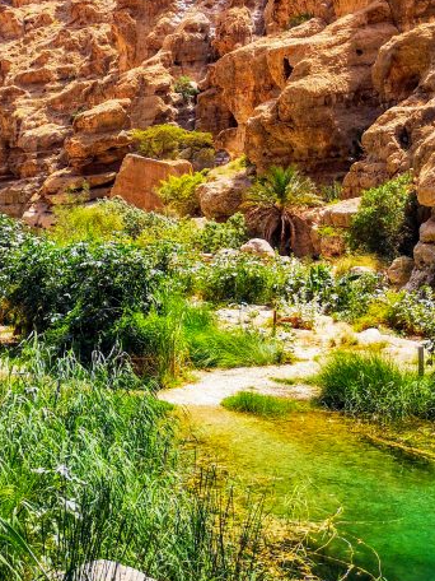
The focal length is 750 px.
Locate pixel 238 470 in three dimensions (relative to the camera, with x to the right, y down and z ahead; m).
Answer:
(0.14, 1.42, 6.56)

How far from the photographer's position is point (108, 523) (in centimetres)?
393

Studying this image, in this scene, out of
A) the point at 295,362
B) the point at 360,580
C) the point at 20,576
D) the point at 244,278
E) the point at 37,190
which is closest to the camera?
the point at 20,576

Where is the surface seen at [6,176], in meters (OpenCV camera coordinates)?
(-13.74, -7.36, 47.49)

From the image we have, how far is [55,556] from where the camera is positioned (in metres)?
3.52

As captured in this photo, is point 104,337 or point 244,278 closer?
point 104,337

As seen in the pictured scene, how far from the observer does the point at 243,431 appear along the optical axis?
783cm

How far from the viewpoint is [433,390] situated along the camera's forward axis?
354 inches

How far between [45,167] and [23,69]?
9.25 meters

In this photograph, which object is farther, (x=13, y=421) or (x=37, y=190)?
(x=37, y=190)

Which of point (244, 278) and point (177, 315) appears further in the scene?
point (244, 278)

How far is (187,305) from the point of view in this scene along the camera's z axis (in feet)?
40.9

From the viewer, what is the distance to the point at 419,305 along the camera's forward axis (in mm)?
13173

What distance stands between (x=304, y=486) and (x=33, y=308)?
17.1ft

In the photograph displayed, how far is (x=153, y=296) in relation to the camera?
10.1m

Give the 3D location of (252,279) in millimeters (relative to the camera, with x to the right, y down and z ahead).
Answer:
(668, -272, 15369)

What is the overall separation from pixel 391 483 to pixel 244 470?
117 centimetres

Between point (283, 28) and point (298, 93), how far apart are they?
29.4 ft

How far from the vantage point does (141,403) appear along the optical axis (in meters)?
5.92

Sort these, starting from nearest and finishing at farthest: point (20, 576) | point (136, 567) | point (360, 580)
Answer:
point (20, 576), point (136, 567), point (360, 580)

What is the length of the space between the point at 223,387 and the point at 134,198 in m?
25.9

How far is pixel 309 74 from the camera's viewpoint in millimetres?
28529

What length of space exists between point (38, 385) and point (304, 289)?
10.8 meters
